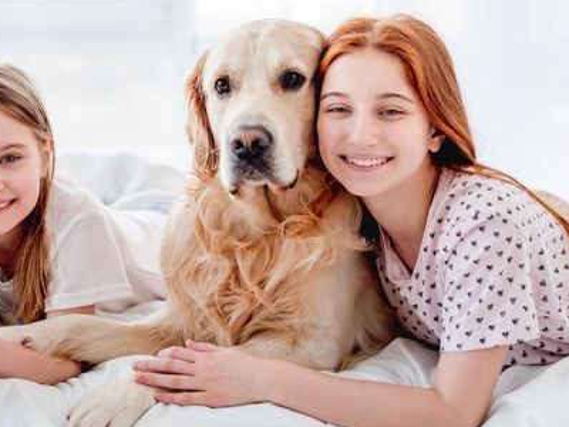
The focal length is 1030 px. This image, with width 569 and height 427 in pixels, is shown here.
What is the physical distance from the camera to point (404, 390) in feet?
4.73

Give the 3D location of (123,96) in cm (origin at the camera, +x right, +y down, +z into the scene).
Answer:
(-67, -48, 421)

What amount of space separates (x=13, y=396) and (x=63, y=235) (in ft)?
1.36

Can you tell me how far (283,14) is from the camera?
386 centimetres

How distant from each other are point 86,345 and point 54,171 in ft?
1.16

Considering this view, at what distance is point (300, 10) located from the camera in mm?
3761

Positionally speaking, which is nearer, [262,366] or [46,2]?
[262,366]

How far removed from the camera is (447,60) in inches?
63.3

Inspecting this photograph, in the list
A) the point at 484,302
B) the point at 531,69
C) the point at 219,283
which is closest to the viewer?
the point at 484,302

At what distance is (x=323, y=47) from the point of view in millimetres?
1670

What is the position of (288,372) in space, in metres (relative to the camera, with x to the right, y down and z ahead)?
(0.00, 0.23, 1.46)

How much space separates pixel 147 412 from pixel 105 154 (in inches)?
59.7

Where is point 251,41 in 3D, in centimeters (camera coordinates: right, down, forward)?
(-5, -27, 162)

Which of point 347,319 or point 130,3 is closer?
point 347,319

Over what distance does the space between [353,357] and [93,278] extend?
0.47m

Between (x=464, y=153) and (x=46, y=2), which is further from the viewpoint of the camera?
(x=46, y=2)

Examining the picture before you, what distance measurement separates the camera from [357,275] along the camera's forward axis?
1759 mm

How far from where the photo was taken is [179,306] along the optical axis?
179cm

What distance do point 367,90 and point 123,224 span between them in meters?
0.74

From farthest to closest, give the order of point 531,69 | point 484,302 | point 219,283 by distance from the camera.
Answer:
point 531,69
point 219,283
point 484,302

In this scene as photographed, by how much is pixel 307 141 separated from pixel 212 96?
6.9 inches

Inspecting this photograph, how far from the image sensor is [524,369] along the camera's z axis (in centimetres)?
165

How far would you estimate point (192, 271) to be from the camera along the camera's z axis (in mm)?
1748
